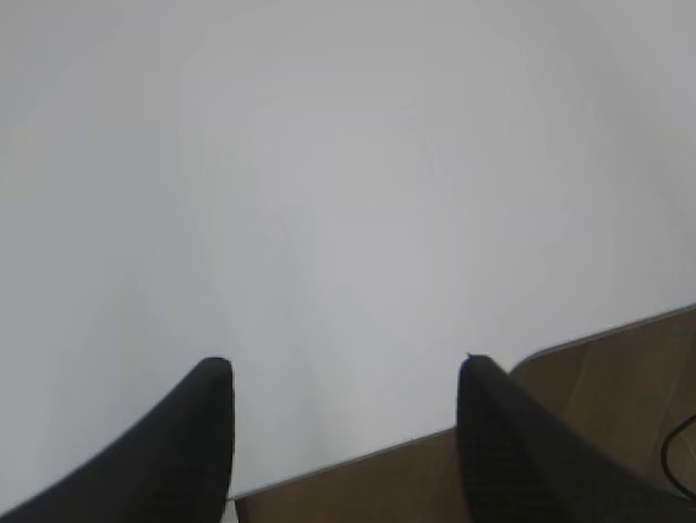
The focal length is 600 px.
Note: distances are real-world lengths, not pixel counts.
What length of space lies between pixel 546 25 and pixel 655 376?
2.414ft

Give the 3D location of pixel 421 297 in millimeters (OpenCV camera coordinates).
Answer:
(42, 20, 349)

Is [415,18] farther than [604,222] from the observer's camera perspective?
Yes

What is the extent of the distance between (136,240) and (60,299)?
54 millimetres

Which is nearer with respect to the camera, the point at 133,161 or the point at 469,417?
the point at 469,417

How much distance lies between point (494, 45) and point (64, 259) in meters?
0.318

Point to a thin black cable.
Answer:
(664,452)

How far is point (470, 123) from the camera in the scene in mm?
396

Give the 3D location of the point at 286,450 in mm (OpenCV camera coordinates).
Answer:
(-32, 98, 317)

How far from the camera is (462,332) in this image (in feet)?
1.115

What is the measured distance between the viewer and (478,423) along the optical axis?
10.5cm

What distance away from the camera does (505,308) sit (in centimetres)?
34.5

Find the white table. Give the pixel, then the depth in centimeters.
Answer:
(310, 189), 38.0 centimeters

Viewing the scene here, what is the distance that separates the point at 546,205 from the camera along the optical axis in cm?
37.1

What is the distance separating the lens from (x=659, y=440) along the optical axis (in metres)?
0.945

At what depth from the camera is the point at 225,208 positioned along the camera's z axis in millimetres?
375

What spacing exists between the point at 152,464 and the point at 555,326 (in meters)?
0.295

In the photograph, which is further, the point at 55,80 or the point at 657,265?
the point at 55,80

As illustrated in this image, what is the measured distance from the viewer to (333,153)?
0.390 metres
